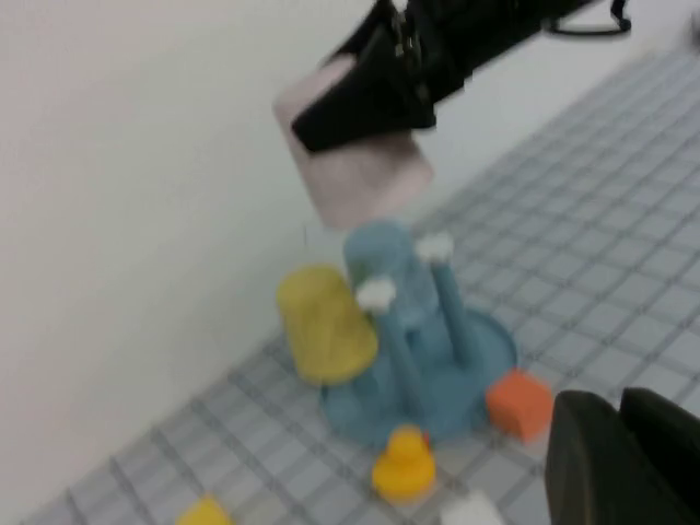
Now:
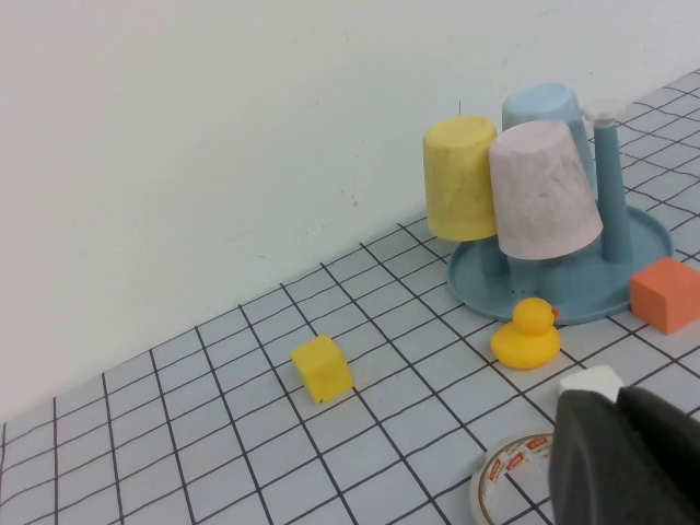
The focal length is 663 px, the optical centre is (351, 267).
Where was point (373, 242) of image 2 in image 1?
[241, 371]
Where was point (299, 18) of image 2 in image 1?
[130, 180]
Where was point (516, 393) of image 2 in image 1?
out of view
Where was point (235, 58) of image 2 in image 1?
[68, 231]
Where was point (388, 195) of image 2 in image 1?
[251, 322]
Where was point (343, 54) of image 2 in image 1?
[182, 204]
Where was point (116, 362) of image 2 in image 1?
out of view
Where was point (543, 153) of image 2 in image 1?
[389, 308]
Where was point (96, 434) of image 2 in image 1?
out of view
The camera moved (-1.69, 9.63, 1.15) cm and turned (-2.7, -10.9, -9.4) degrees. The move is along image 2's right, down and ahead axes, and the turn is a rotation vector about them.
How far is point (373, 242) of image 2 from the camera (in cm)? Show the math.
Match in image 1: (241, 371)
Lens distortion: small
Without the rotation = (241, 371) rotated by (2.7, 10.9, 9.4) degrees = (355, 329)
Disparity in y = 329 - 242 = 87 px
Pixels from centre = 329 - 267 = 62 px
Depth = (focal length * move down - pixels from centre * move ahead) / disparity = (663 * 9.63 - 62 * 1.15) / 87 = (6384.69 - 71.3) / 87 = 6313.39 / 87 = 72.6 cm
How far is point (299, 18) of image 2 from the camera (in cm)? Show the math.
Match in image 1: (130, 180)
Lens distortion: small
Without the rotation = (130, 180) rotated by (2.7, 10.9, 9.4) degrees = (280, 129)
Disparity in y = 129 - 18 = 111 px
Pixels from centre = 129 - 267 = -138 px
Depth = (focal length * move down - pixels from centre * move ahead) / disparity = (663 * 9.63 - (-138) * 1.15) / 111 = (6384.69 - (-158.7)) / 111 = 6543.39 / 111 = 58.9 cm
